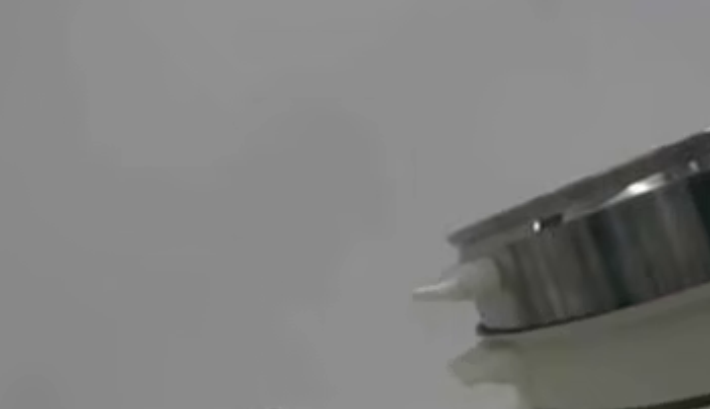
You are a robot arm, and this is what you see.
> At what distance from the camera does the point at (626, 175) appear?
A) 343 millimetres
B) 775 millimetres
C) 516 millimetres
A
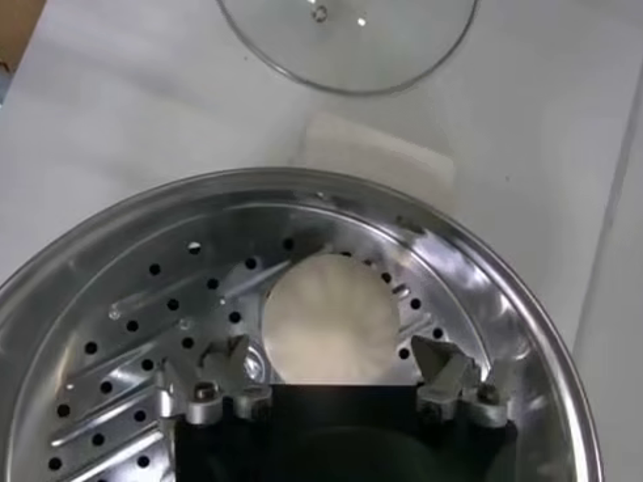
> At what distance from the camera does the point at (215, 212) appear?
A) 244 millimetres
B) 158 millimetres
A
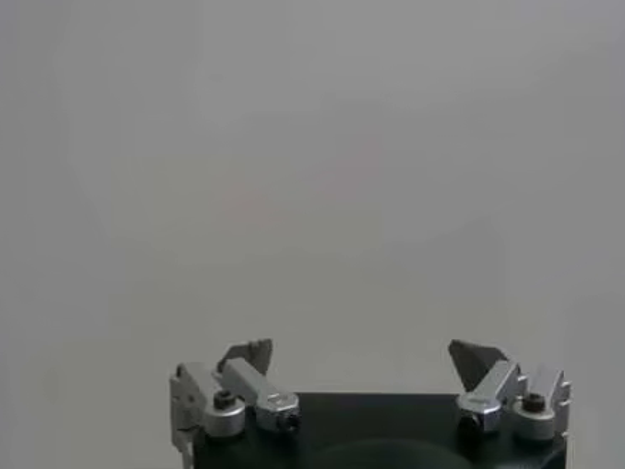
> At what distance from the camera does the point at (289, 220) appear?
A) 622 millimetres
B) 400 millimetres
A
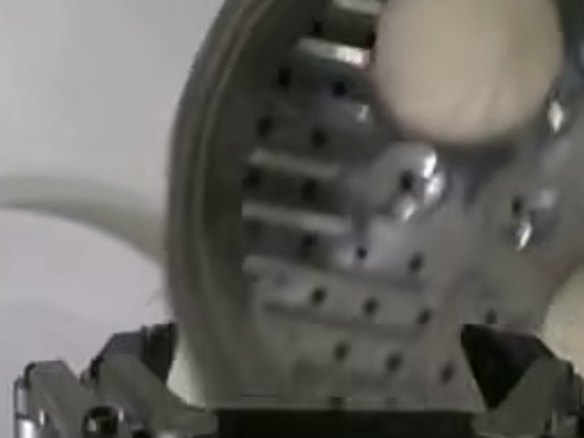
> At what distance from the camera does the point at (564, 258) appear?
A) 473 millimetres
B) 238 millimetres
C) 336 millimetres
C
